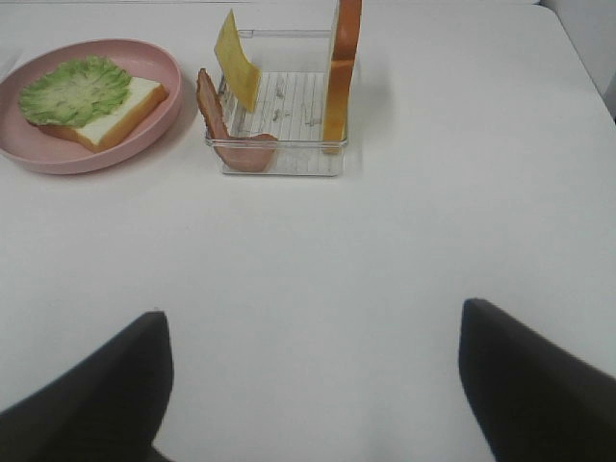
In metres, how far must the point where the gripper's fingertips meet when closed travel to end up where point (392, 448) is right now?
0.234

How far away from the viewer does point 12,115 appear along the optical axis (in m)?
0.516

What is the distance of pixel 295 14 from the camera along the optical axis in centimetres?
65.5

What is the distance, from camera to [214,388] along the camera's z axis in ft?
1.119

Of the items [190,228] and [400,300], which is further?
[190,228]

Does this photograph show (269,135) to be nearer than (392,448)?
No

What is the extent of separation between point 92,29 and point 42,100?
0.616ft

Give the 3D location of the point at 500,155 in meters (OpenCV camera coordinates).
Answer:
(0.191, -0.058, 0.481)

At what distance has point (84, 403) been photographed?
78 mm

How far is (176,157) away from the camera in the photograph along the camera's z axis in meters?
0.491

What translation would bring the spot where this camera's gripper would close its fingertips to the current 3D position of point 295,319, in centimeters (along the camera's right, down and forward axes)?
(-0.9, 5.1, 25.2)

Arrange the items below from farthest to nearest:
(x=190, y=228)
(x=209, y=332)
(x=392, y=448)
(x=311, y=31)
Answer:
(x=311, y=31) → (x=190, y=228) → (x=209, y=332) → (x=392, y=448)

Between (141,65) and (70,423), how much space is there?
562mm

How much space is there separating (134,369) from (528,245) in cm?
38.5

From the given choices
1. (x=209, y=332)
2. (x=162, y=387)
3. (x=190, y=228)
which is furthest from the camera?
(x=190, y=228)

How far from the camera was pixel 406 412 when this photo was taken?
327 millimetres

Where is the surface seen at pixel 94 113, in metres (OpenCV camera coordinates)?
(-0.215, -0.101, 0.490)

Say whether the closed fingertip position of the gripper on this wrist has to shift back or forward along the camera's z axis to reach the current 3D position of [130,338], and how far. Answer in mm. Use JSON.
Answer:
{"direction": "back", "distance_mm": 20}

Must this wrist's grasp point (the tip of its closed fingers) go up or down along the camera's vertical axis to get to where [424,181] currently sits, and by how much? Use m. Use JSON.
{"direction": "up", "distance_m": 0.062}

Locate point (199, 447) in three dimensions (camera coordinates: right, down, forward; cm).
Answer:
(-7.1, 15.3, 31.7)

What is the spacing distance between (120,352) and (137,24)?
0.647 meters

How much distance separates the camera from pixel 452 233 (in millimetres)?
421

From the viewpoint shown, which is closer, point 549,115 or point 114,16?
point 549,115

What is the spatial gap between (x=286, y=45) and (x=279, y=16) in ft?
0.391

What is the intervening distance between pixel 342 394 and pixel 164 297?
160mm

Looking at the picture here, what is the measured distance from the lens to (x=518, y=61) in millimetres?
579

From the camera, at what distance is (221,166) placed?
18.59 inches
